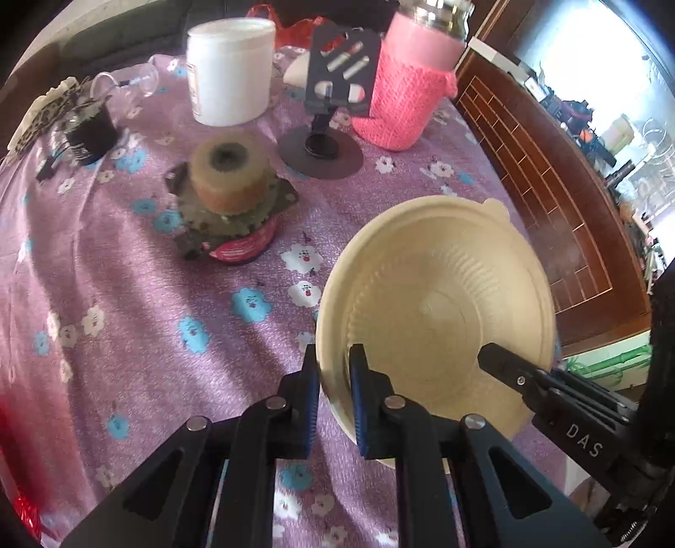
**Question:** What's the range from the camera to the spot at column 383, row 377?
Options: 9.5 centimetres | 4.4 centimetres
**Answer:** 9.5 centimetres

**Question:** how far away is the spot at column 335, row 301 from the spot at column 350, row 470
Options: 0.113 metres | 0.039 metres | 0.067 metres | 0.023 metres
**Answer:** 0.113 metres

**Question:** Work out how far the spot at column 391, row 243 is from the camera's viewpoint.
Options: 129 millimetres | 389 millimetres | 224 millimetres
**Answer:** 129 millimetres

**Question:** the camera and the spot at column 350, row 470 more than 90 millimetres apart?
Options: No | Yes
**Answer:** Yes

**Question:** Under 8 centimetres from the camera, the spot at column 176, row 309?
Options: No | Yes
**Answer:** No

